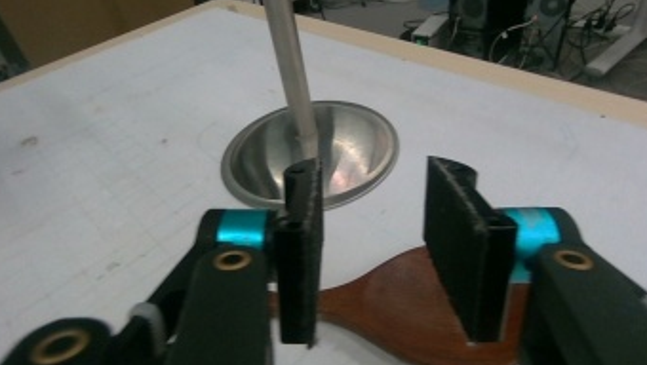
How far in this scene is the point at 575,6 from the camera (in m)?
2.007

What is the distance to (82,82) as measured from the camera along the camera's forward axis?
1.721 ft

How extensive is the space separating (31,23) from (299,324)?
1.970 metres

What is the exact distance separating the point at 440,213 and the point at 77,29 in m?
1.987

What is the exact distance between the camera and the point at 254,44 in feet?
1.767

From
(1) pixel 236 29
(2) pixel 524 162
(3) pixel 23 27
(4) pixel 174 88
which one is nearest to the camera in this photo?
(2) pixel 524 162

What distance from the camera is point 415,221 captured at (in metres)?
0.272

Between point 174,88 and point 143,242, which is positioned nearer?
point 143,242

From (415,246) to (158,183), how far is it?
8.46 inches

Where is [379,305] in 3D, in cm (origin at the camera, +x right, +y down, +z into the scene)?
(2.9, 6.3, 21.2)

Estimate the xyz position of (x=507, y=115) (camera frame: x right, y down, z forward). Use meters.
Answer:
(0.155, -0.057, 0.344)

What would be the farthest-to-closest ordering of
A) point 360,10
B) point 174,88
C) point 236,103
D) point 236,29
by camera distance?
point 360,10, point 236,29, point 174,88, point 236,103

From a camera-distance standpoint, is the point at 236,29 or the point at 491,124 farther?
the point at 236,29

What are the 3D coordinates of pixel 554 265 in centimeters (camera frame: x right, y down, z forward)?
(3.5, 1.3, 6.2)

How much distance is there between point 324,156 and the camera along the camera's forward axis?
12.89 inches

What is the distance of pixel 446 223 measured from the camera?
86mm

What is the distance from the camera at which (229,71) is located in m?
0.486

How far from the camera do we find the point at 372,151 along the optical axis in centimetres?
32.5

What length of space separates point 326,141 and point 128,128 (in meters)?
0.214

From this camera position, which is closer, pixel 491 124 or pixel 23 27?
pixel 491 124

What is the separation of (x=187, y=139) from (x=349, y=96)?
6.23 inches

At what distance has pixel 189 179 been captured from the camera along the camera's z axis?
34.0 centimetres

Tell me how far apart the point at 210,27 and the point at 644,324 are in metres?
0.646
